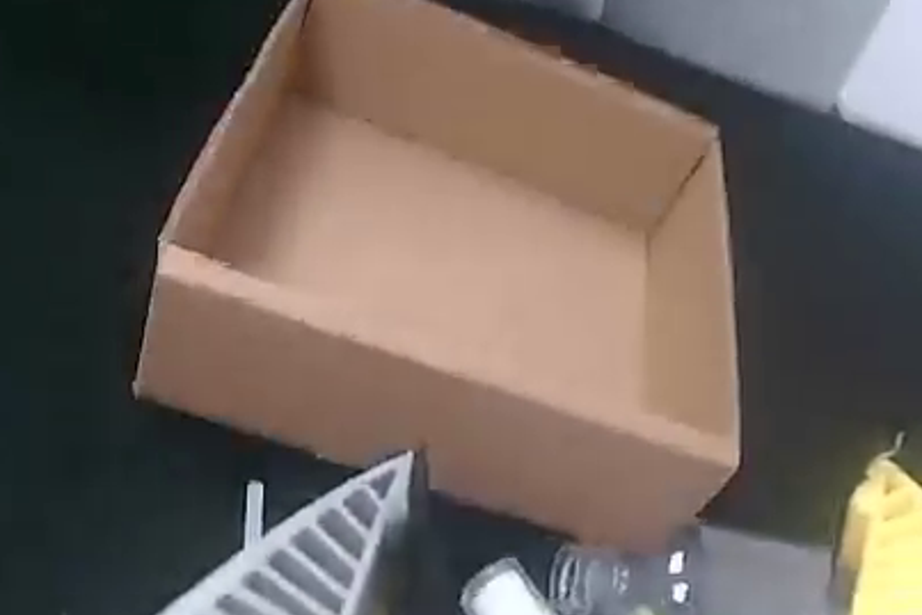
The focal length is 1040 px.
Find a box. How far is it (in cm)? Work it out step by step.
Position in the image: (435, 426)
Edge pixels: (193, 165), (735, 339)
Size in the image = sqrt((735 - 193)^2 + (339 - 165)^2) = 569 px
Physical size: about 16.5 cm
Distance = focal length * physical size / size in the image = 1040 * 16.5 / 569 = 30.2 cm
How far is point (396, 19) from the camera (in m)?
0.365
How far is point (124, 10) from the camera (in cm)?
38.7
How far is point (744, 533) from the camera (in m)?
0.326
